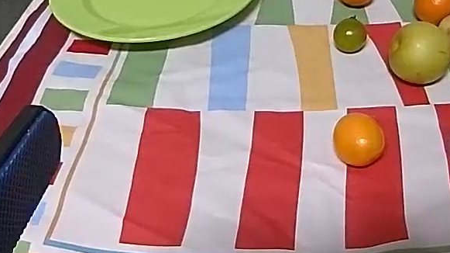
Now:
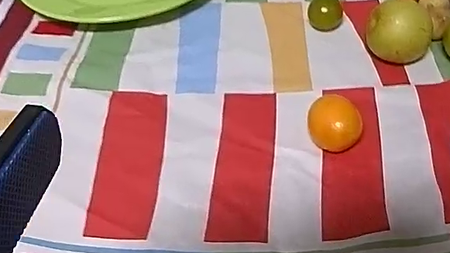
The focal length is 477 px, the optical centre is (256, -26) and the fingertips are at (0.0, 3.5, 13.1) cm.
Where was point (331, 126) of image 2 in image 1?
[355, 142]
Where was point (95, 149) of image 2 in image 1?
[131, 162]
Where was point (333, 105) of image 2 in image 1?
[357, 123]
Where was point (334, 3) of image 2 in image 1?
[359, 26]
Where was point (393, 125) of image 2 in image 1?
[413, 142]
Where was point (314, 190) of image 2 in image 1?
[338, 202]
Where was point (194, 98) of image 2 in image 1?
[225, 115]
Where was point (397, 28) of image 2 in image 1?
[418, 51]
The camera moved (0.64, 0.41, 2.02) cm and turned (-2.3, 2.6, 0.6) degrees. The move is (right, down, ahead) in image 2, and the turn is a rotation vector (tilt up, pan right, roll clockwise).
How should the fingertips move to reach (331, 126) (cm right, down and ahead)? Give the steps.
In image 1: (355, 142)
Lens distortion: too large to triangulate
Depth ≈ 26.9 cm
Right of the camera ≈ 4.5 cm
Down from the camera ≈ 8.9 cm
Offset = (right, down, depth) − fingertips = (4.5, 8.9, 26.9) − (0.0, 3.5, 13.1) = (4.5, 5.4, 13.8) cm
Between the fingers? no
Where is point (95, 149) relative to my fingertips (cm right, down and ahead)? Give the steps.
In image 1: (131, 162)
Lens distortion: too large to triangulate
Depth ≈ 28.0 cm
Right of the camera ≈ -10.3 cm
Down from the camera ≈ 11.3 cm
Offset = (right, down, depth) − fingertips = (-10.3, 11.3, 28.0) − (0.0, 3.5, 13.1) = (-10.3, 7.8, 14.9) cm
Between the fingers? no
